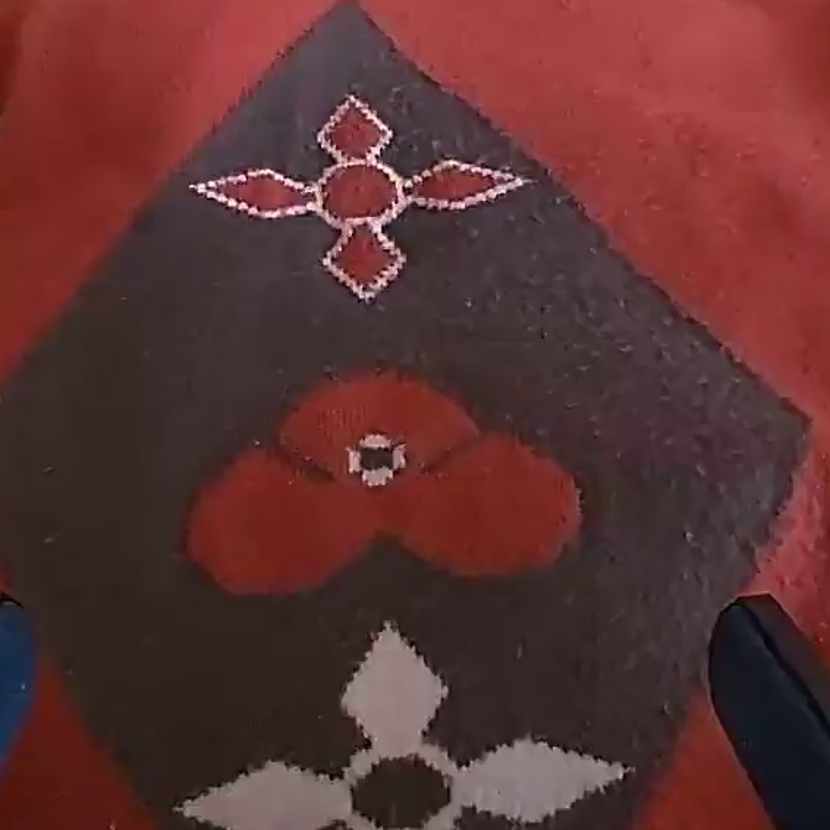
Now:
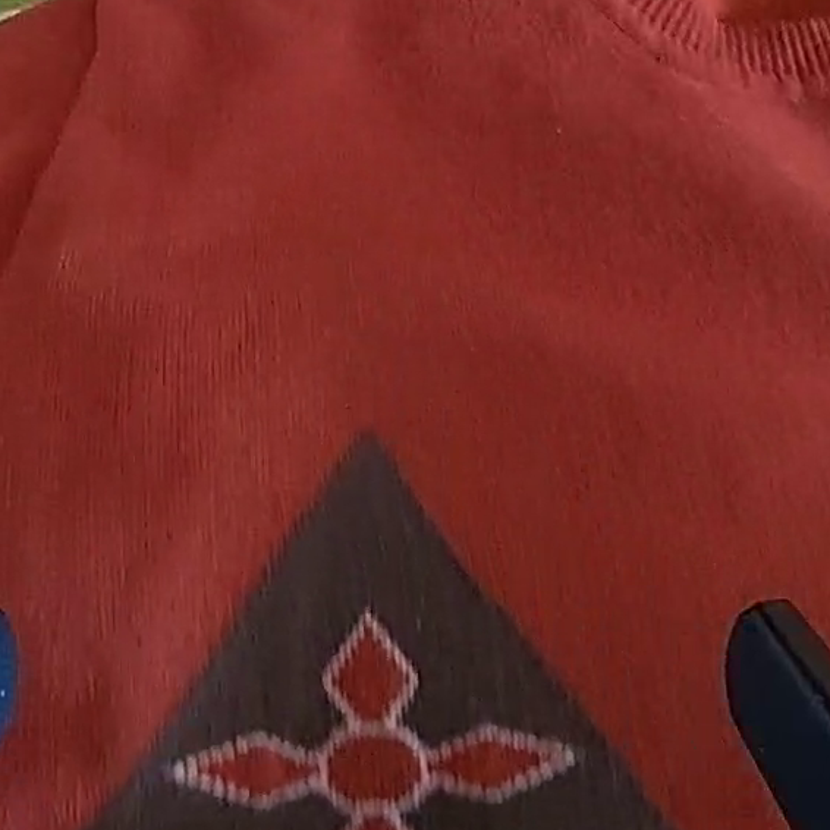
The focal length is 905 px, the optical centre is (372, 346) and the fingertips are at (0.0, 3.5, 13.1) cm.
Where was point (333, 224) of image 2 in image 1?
out of view
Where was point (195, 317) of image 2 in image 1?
out of view
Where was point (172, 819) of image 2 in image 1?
[188, 229]
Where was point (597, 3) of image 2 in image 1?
out of view
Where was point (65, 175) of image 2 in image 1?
out of view
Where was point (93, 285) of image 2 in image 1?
out of view
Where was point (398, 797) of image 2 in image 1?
[379, 213]
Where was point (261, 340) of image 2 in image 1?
out of view
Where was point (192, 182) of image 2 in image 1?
out of view
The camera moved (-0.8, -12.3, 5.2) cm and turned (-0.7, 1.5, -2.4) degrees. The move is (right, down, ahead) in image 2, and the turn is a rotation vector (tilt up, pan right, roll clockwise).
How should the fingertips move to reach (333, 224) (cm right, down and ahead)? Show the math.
Match in image 1: out of view, so can't triangulate
Depth ≈ 23.1 cm
Right of the camera = (x - centre x) * depth / focal length = (333 - 372) * 23.1 / 905 = -1.0 cm
Down from the camera = (y - centre y) * depth / focal length = (224 - 346) * 23.1 / 905 = -3.1 cm
From the fingertips = (right, down, depth) - fingertips = (-1.0, -3.1, 23.1) - (0.0, 3.5, 13.1) = (-1.0, -6.6, 10.0) cm
Would the fingertips close on that exact spot? no
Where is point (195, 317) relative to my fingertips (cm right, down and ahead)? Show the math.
Match in image 1: out of view, so can't triangulate
Depth ≈ 20.4 cm
Right of the camera = (x - centre x) * depth / focal length = (195 - 372) * 20.4 / 905 = -4.0 cm
Down from the camera = (y - centre y) * depth / focal length = (317 - 346) * 20.4 / 905 = -0.7 cm
From the fingertips = (right, down, depth) - fingertips = (-4.0, -0.7, 20.4) - (0.0, 3.5, 13.1) = (-4.0, -4.2, 7.3) cm
Would the fingertips close on that exact spot? no
